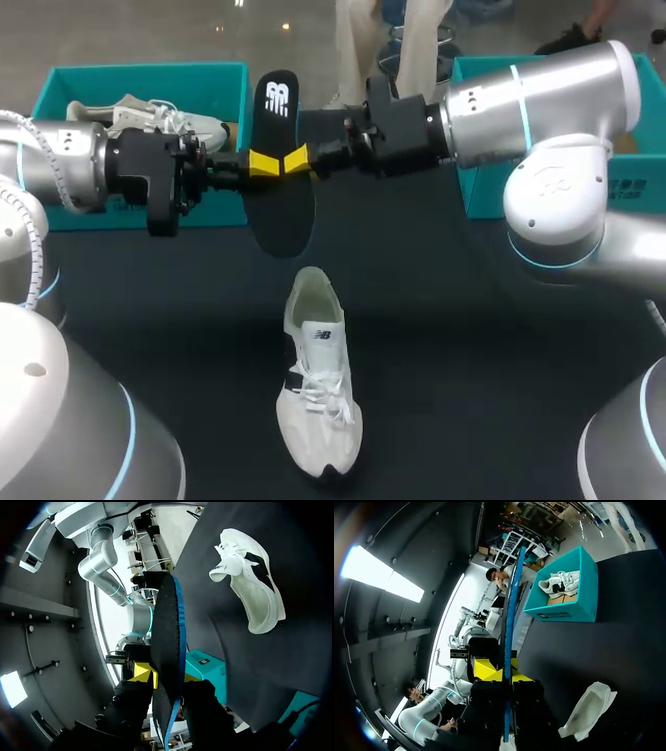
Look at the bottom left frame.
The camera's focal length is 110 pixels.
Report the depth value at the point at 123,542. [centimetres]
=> Approximately 299.0 cm.
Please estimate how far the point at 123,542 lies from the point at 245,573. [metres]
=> It comes to 4.613 m.
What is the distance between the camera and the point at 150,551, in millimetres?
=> The point at 150,551 sits about 3210 mm away.
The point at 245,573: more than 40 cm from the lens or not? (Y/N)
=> N
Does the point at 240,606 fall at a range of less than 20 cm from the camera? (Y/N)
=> N
